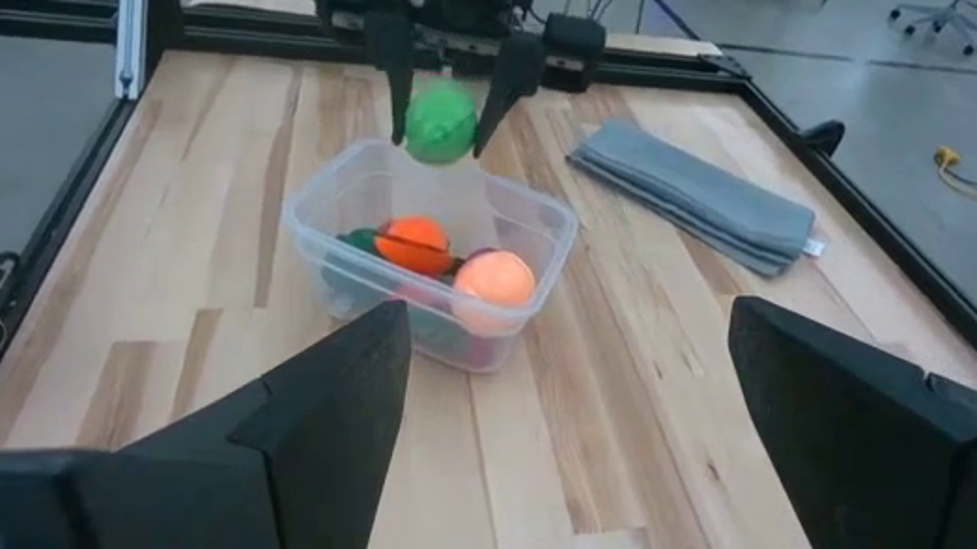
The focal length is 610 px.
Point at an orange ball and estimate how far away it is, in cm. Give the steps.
Location: (410, 241)
Edge pixels: (382, 229), (451, 256)
Size in the image = sqrt((451 - 382)^2 + (256 - 229)^2) = 74 px
True size: about 4.9 cm
Distance = focal length * true size / size in the image = 610 * 4.9 / 74 = 40.4 cm
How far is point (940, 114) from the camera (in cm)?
334.8
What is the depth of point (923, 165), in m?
2.831
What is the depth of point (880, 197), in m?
2.530
